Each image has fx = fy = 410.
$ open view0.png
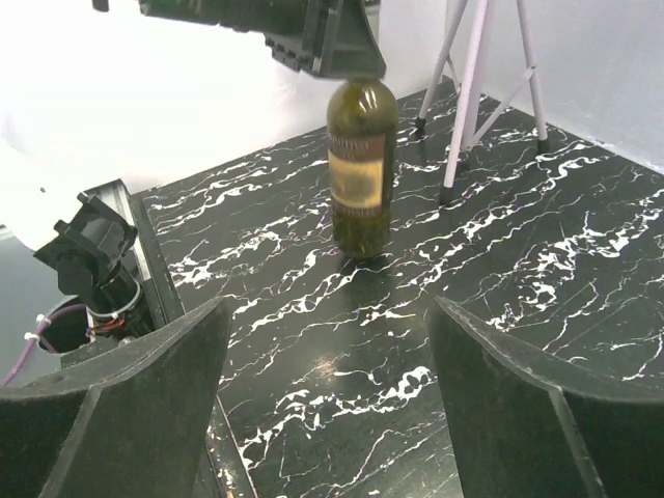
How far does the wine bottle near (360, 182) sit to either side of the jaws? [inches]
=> right by 1.2
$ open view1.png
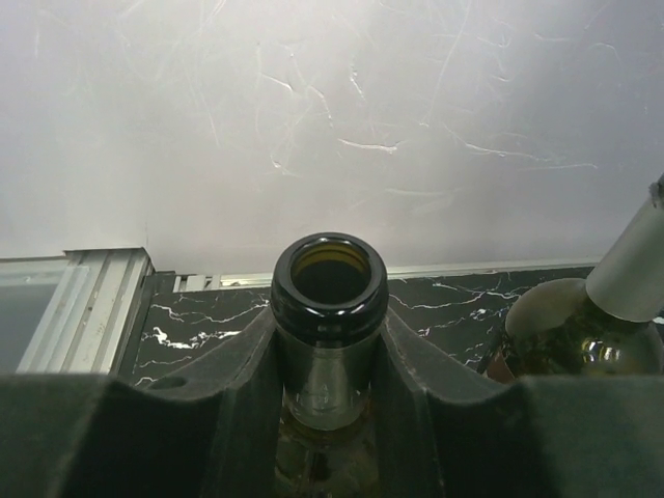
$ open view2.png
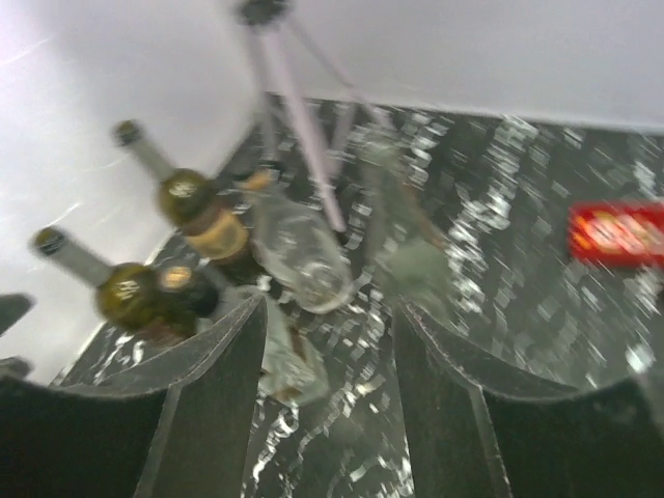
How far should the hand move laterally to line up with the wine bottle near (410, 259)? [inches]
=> right by 2.9
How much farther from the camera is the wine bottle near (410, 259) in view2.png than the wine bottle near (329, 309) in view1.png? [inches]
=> 10.9
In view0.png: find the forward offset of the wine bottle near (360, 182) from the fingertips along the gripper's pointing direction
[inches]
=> 10.0
